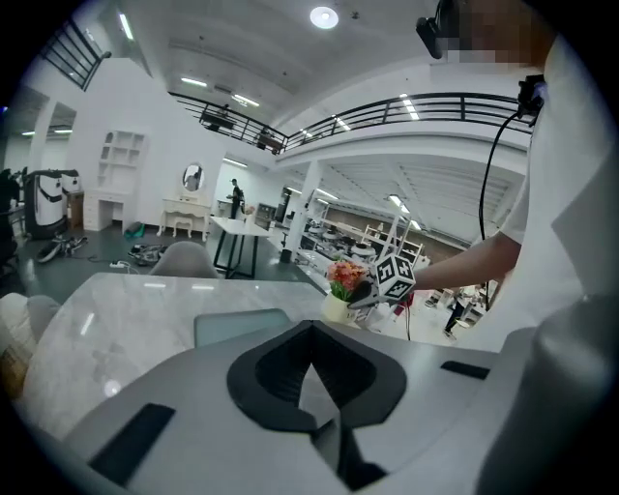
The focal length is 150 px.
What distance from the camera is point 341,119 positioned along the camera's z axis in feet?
8.79

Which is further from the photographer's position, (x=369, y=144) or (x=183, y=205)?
(x=183, y=205)

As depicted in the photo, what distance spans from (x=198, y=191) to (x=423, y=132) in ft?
13.14

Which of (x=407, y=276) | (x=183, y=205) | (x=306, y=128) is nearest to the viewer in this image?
(x=407, y=276)

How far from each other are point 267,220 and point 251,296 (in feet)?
18.75

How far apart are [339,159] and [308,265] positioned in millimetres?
2622

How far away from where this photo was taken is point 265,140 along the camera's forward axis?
4.16 metres

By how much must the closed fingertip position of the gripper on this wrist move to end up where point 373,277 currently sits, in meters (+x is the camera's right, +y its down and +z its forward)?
(0.162, 0.022, 0.257)

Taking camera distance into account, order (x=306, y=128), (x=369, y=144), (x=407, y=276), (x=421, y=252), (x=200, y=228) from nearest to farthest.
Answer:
(x=407, y=276), (x=369, y=144), (x=200, y=228), (x=306, y=128), (x=421, y=252)

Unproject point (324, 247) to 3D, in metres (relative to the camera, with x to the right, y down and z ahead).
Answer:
(0.264, -0.048, 2.576)

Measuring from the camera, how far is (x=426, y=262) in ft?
16.51

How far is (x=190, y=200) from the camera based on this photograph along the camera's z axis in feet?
8.17

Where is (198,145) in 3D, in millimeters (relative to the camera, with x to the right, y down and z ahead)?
(-2289, -2161, 2207)

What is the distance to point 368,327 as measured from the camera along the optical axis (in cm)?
226.7

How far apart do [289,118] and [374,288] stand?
23.499 ft

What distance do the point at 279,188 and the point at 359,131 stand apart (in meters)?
4.40

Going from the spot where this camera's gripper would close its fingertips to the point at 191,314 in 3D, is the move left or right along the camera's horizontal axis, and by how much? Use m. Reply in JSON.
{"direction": "left", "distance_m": 0.409}

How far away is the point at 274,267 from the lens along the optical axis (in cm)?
279.6

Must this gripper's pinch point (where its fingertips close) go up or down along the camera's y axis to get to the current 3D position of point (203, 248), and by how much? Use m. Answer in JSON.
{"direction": "up", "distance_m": 0.059}

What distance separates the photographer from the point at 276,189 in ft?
18.80

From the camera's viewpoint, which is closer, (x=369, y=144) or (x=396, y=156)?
(x=396, y=156)

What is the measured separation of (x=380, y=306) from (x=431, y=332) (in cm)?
144.0

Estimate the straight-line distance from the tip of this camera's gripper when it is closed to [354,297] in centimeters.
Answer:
33.2

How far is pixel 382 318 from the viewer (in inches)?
104.87

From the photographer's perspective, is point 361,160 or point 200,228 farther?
point 200,228

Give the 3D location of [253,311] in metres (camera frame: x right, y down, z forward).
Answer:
(-0.217, 0.242, 0.525)

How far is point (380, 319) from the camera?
2601mm
